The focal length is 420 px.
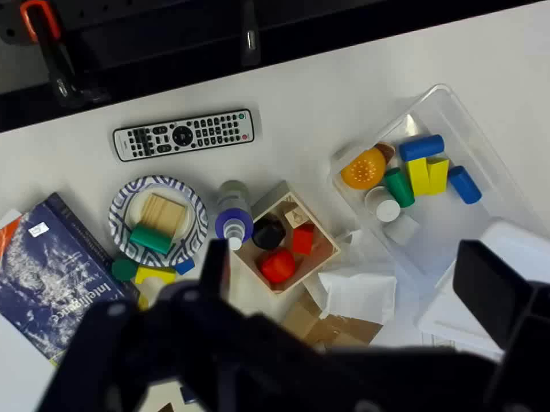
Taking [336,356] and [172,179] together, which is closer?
[336,356]

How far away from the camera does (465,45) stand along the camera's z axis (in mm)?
616

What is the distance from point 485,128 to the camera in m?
0.662

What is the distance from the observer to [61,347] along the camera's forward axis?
67.2 centimetres

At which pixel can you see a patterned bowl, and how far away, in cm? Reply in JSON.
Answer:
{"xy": [158, 220], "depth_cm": 64.7}

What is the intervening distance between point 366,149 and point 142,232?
1.166 ft

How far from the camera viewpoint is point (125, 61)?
0.577 meters

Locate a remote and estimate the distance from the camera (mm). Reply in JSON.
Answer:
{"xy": [184, 135], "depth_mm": 603}

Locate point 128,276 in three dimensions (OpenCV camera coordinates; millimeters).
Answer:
(-229, 110, 650)

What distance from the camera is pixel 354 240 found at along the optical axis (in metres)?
0.701

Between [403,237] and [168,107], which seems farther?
[403,237]

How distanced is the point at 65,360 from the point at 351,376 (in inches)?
2.36

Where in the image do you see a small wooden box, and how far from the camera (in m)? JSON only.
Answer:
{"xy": [287, 240], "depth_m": 0.685}

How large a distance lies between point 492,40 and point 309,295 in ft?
1.563

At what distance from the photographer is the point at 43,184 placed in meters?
0.621

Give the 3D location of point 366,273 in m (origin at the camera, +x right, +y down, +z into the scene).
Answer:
(0.137, 0.101, 0.631)

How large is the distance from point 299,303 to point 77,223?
1.249ft

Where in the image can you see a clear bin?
[442, 189]

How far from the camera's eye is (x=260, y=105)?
61.5 centimetres

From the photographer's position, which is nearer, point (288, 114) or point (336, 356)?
point (336, 356)

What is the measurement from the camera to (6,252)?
61.0 cm
